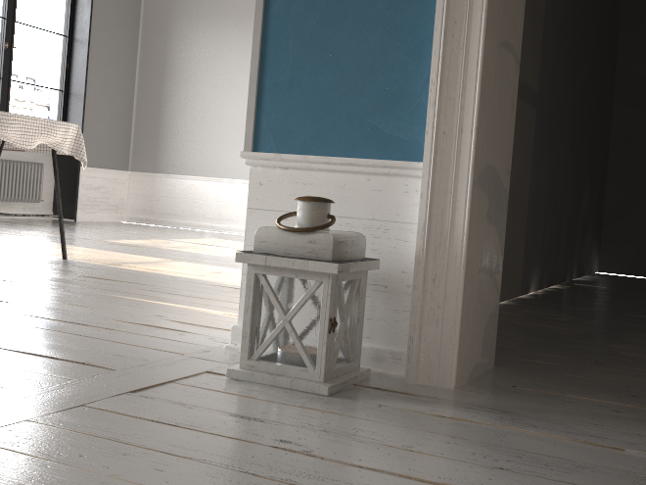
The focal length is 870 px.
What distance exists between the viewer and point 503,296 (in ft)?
15.1

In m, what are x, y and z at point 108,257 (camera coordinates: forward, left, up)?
(5.40, 1.33, -0.09)

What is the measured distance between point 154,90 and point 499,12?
26.7 ft

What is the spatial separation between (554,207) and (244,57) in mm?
4857

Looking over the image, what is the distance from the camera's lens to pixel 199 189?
978 cm

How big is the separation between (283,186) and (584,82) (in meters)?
4.45

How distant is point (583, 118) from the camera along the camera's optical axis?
21.2 ft

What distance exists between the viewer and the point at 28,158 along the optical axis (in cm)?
913

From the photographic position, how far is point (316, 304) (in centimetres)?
216

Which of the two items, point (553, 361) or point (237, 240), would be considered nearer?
point (553, 361)

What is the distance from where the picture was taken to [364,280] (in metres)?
2.32

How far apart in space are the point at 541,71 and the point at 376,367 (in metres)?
3.10

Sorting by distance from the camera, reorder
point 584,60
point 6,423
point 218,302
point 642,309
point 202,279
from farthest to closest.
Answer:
1. point 584,60
2. point 642,309
3. point 202,279
4. point 218,302
5. point 6,423

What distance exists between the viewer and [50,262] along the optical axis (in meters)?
4.81

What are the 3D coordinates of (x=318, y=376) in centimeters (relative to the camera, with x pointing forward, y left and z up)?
(214, 1, -33)

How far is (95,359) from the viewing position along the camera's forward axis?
7.58ft

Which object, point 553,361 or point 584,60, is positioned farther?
point 584,60

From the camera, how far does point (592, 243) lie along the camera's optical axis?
24.4ft

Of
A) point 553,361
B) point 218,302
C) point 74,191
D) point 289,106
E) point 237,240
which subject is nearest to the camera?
point 289,106

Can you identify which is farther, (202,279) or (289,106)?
(202,279)

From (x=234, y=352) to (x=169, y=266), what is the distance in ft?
8.54

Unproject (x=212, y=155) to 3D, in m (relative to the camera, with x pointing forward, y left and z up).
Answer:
(9.71, 1.23, 0.98)

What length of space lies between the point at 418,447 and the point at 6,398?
87 centimetres
